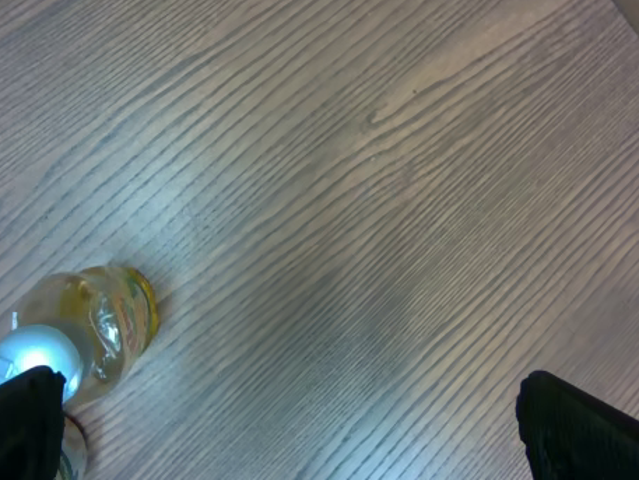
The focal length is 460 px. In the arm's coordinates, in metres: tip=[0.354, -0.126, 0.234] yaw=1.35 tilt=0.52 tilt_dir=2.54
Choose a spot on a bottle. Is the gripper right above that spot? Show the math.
Bottle: at (84, 318)
Spot straight below the gripper: (234, 291)
Offset right in the picture ≈ -0.070 m
Offset up in the picture ≈ 0.001 m
Picture right, in the arm's axes = (cos(yaw), sin(yaw)) = (cos(1.35), sin(1.35)) = (0.219, 0.976)
Picture up, in the arm's axes = (-sin(yaw), cos(yaw)) = (-0.976, 0.219)
Move = offset right × picture right + offset up × picture up = -0.070 × (0.219, 0.976) + 0.001 × (-0.976, 0.219) = (-0.016, -0.068) m
Goal = tip + move = (0.354, -0.126) + (-0.016, -0.068) = (0.338, -0.194) m
Distance to move = √((-0.016)² + (-0.068)²) = 0.070 m
Lined up (within 0.02 m)? 0.070 ≥ 0.02, so no
